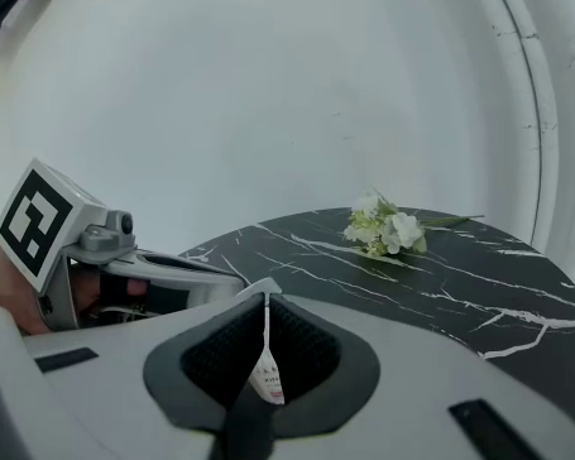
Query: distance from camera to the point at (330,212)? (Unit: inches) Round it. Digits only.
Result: 22
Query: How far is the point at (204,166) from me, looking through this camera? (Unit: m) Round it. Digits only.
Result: 0.58
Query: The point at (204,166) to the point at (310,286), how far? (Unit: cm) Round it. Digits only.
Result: 52
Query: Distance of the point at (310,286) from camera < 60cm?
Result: yep
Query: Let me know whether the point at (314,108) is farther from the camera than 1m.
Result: nope
